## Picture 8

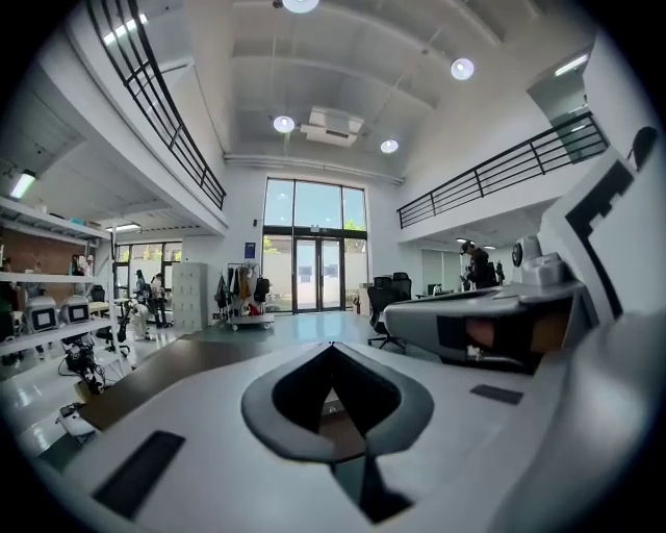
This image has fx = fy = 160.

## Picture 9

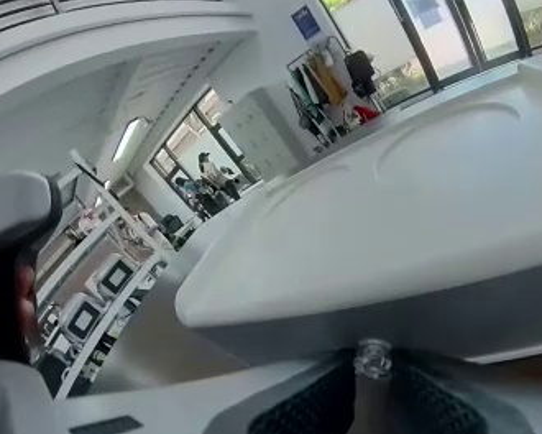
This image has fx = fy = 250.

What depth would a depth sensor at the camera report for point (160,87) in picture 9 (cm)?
417
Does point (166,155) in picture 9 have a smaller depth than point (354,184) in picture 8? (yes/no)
no
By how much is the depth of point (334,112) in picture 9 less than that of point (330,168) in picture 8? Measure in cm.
118
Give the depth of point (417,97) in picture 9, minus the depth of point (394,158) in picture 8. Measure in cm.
-202
